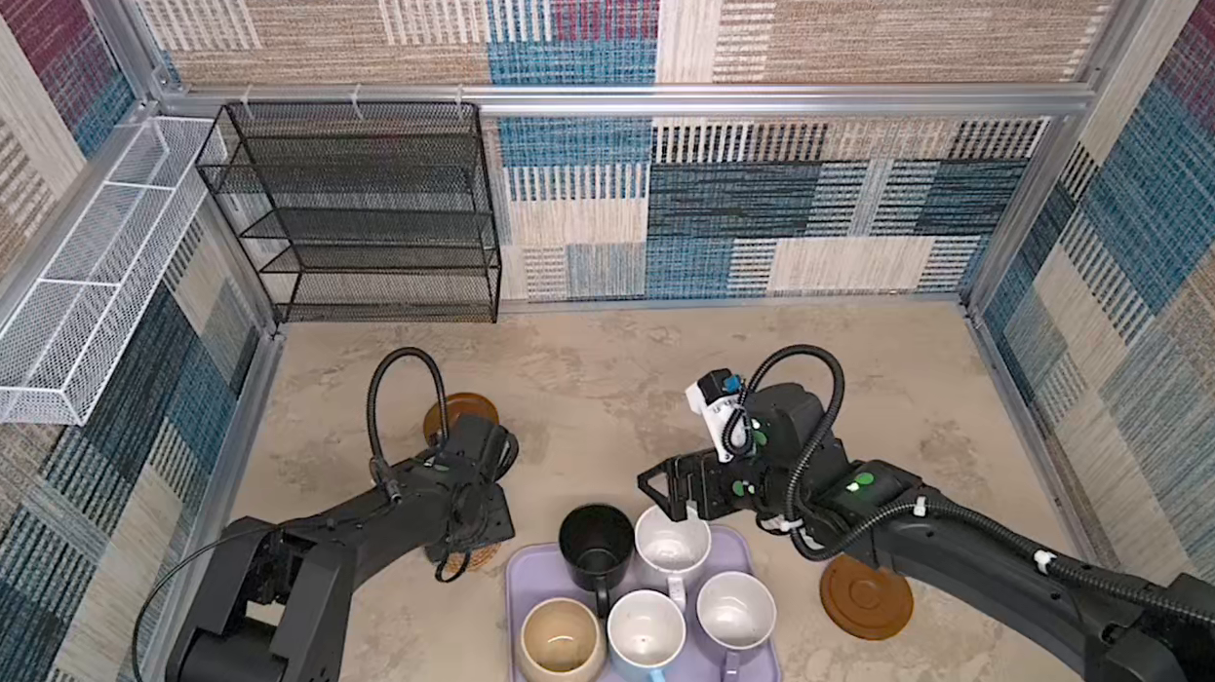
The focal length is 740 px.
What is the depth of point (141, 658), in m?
0.920
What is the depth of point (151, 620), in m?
0.935
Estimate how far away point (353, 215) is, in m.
1.124
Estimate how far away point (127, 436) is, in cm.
89.7
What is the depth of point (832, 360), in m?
0.693
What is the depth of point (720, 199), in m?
1.121
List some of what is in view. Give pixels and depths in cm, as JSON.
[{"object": "black mug", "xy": [595, 540], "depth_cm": 89.3}, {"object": "lilac plastic tray", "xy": [645, 626], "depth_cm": 87.1}, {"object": "white mug blue handle", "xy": [646, 629], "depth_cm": 87.0}, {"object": "beige mug", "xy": [561, 640], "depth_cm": 86.9}, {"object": "white wire mesh basket", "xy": [50, 359], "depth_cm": 71.4}, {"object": "black wire mesh shelf", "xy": [345, 211], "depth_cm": 112.1}]
